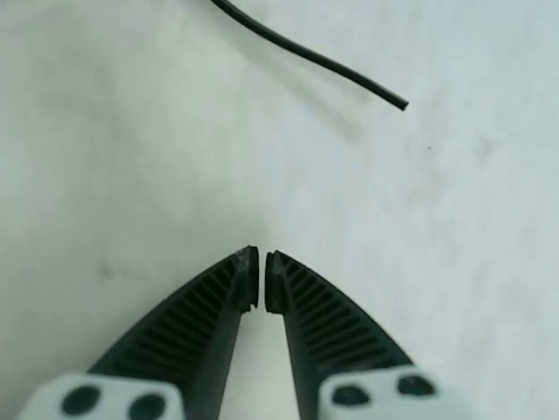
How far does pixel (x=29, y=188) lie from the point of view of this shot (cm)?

Around 14.8 cm.

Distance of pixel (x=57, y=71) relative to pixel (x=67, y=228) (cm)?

Around 5.9 cm.

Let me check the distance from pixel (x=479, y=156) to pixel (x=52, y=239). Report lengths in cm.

Around 16.0 cm.

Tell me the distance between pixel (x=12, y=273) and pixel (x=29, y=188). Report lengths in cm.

Around 3.1 cm.

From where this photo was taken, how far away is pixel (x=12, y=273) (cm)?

Around 14.5 cm.

